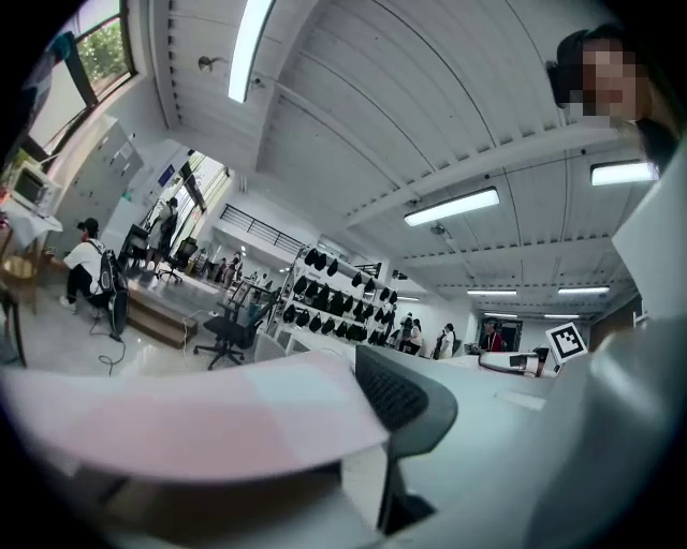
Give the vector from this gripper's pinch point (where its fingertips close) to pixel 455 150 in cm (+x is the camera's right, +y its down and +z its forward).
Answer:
(109.4, -125.1, 108.6)

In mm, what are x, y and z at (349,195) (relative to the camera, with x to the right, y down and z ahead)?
(72, -1199, 2438)

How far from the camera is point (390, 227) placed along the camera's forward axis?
2895mm

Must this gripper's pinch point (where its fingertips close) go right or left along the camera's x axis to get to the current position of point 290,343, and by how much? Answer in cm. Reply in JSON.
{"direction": "left", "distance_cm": 56.3}

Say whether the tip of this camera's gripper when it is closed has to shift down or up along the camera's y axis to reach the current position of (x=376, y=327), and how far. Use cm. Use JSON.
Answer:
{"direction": "down", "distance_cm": 98.2}

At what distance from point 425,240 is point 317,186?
2.187 m

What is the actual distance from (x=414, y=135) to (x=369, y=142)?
1.597ft

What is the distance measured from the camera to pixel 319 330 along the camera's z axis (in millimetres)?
2146

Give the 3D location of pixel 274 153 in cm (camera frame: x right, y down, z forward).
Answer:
(-103.3, -171.4, 195.1)

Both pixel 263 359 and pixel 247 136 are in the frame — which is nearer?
pixel 263 359

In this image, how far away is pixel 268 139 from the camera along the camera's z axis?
1721 millimetres

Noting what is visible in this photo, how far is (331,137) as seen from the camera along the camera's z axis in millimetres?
1550

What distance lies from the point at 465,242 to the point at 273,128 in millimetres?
3410

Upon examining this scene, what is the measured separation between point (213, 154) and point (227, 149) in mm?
273

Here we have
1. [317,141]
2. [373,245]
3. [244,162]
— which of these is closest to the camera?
[317,141]

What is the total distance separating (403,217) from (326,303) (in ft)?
6.053

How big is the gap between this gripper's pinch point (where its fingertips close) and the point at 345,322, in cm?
238.6

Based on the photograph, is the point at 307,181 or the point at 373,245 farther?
the point at 373,245

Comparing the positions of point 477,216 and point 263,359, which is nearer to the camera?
point 263,359

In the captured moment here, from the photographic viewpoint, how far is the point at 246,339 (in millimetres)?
1495

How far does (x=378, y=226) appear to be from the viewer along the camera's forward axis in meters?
2.974

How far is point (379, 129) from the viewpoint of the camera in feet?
4.265

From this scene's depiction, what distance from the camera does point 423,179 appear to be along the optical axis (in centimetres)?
165.2

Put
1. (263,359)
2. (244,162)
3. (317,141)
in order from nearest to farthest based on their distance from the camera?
(263,359)
(317,141)
(244,162)

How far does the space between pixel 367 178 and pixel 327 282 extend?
1554mm

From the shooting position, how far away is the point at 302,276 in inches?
80.37

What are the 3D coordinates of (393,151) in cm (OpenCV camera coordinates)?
(53.3, -131.0, 150.0)
